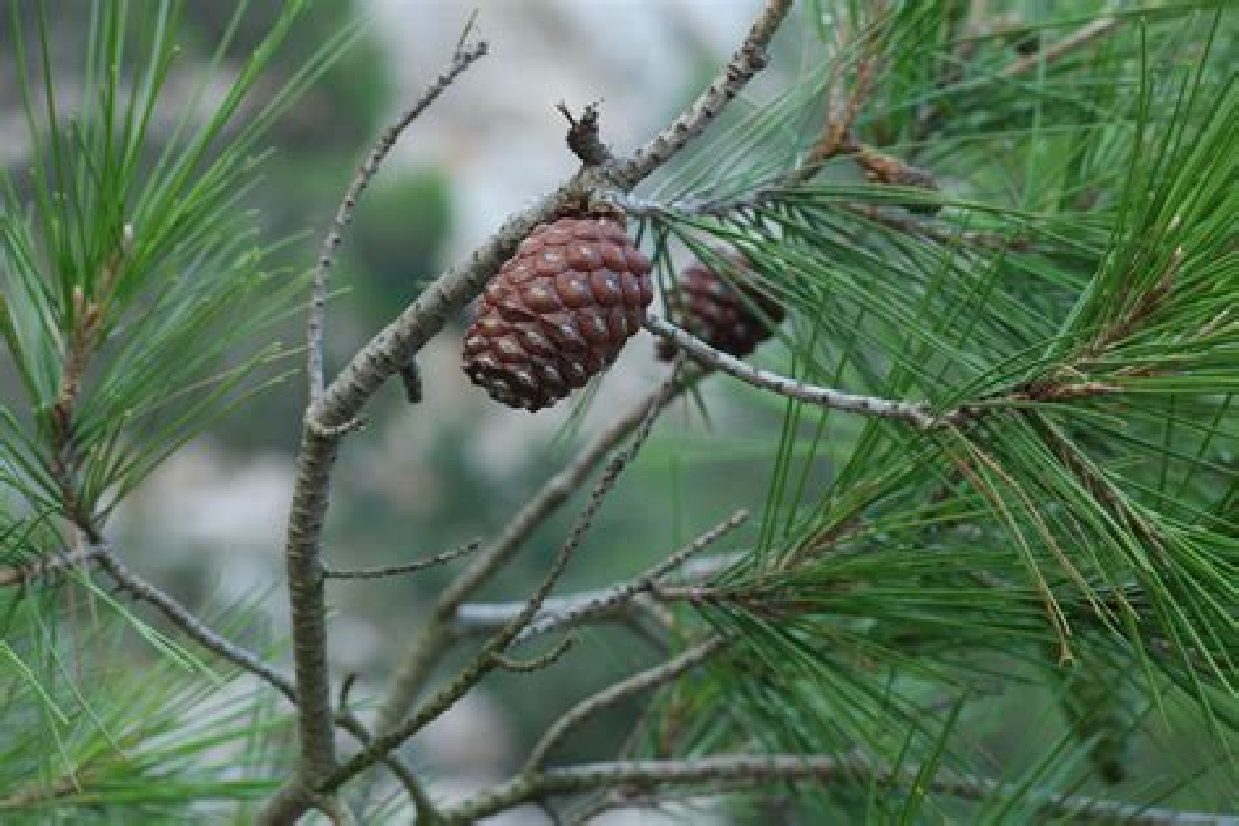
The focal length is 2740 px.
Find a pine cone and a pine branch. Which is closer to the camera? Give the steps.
Pine cone: pixel (558, 312), depth ≈ 88.8 cm
Pine branch: pixel (513, 626), depth ≈ 98.5 cm
Compare the depths: 88.8 < 98.5
Answer: pine cone
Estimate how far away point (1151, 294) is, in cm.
86.4
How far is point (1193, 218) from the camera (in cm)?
84.9
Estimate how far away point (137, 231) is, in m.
1.06
